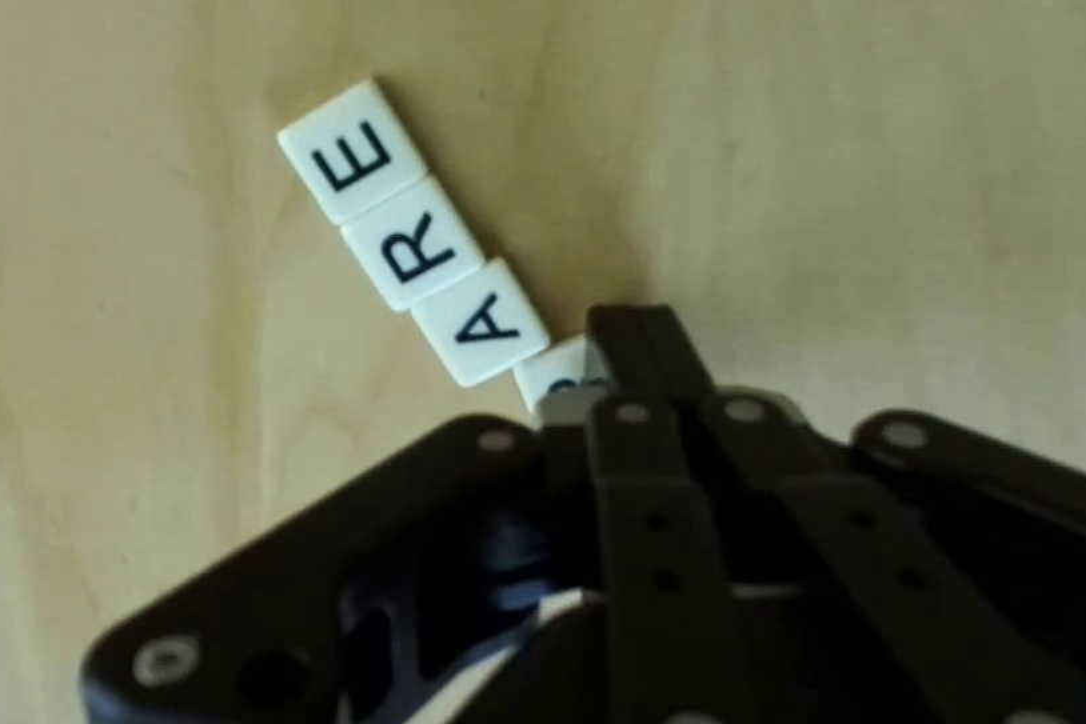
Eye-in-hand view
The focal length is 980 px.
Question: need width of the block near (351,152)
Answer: 1.8 cm.

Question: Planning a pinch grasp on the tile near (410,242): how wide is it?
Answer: 1.8 cm.

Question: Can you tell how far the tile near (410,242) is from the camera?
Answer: 16.2 cm.

